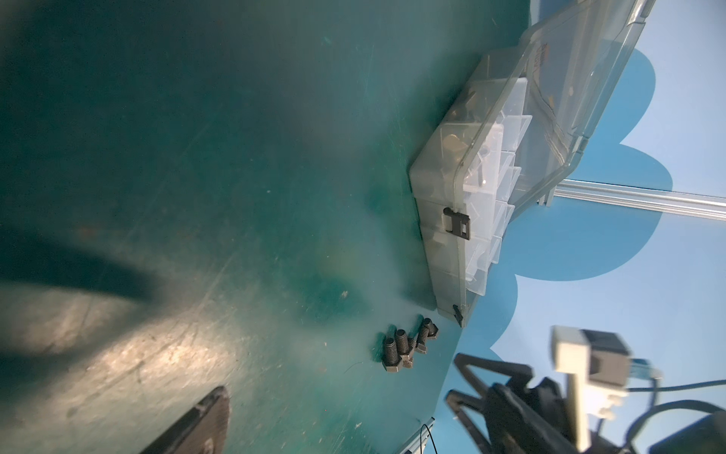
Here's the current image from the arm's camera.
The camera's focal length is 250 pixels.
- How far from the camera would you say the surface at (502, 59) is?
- roughly 25.2 centimetres
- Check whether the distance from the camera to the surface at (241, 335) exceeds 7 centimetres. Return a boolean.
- true
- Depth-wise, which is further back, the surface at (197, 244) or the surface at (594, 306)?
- the surface at (594, 306)
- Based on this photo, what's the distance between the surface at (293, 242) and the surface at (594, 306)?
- roughly 76.6 centimetres
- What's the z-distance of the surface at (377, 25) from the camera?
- roughly 14.7 centimetres
